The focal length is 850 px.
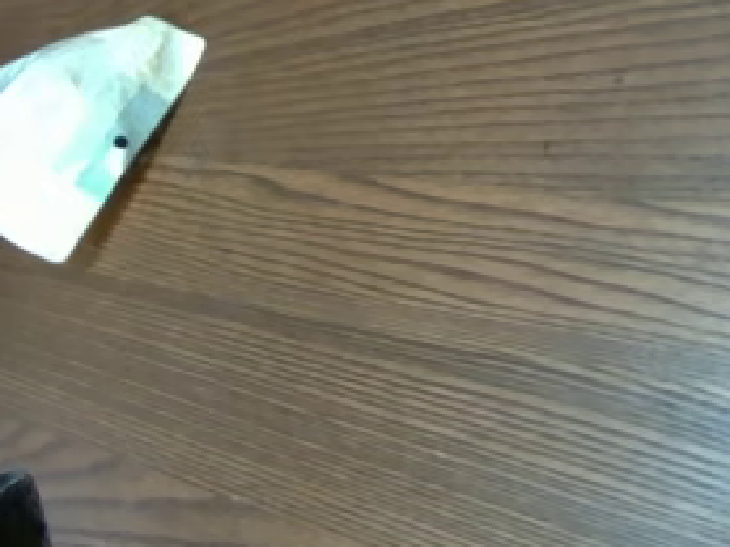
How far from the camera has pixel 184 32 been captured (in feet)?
1.679

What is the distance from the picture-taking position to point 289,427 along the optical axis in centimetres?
41.0

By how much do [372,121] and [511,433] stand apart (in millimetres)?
170

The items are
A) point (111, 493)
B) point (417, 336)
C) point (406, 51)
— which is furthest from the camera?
point (111, 493)

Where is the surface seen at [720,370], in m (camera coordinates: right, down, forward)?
(0.131, 0.036, 0.304)

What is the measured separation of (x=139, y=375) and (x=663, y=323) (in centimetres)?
28.3

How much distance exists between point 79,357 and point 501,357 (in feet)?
0.868

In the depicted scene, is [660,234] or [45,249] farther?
[45,249]

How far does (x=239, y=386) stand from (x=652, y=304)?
210 millimetres

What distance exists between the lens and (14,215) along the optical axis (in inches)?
19.92

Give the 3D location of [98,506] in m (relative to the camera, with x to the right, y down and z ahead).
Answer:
(-0.138, 0.121, 0.470)

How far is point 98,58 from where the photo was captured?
506 mm

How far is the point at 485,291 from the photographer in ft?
1.204

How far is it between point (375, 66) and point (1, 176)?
23.3cm

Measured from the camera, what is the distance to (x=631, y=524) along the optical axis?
312 mm

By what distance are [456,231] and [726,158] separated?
12.1 centimetres

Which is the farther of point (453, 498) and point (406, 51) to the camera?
point (406, 51)

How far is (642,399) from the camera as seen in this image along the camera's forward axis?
0.319m

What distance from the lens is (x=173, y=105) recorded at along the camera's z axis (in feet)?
1.674

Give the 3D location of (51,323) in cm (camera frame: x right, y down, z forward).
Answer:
(-18.4, 2.8, 52.6)

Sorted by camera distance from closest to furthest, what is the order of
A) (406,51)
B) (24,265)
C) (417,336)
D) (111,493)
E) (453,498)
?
(453,498), (417,336), (406,51), (111,493), (24,265)

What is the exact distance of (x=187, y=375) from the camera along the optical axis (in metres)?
0.455

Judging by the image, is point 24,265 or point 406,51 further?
point 24,265
